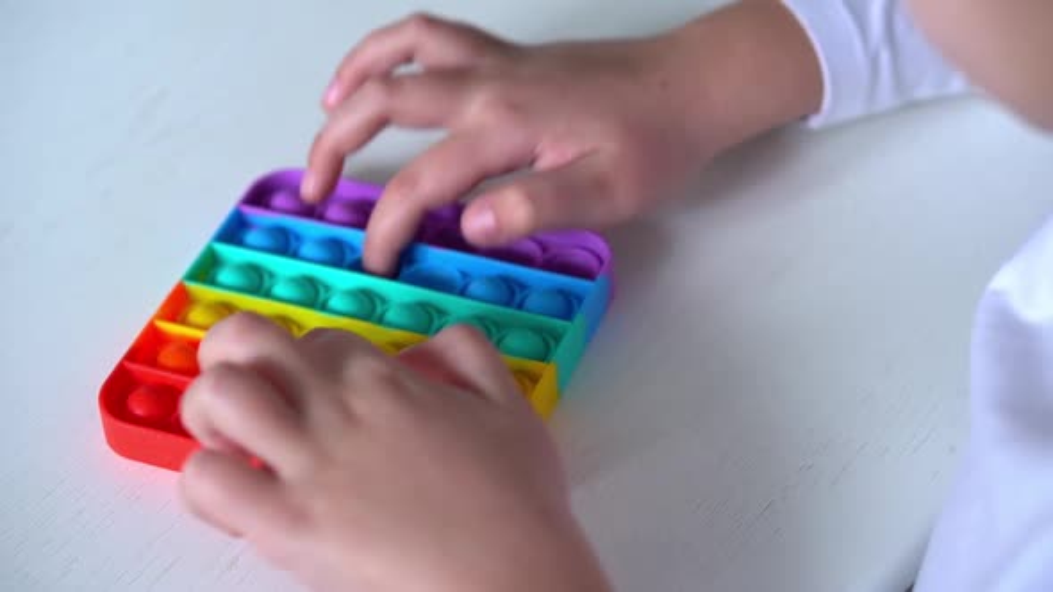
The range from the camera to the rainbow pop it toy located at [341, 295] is 21.5in.
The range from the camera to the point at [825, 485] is 19.7in.
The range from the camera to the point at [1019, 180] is 23.1in.
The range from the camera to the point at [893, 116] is 24.2in.
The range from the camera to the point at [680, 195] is 23.1in.
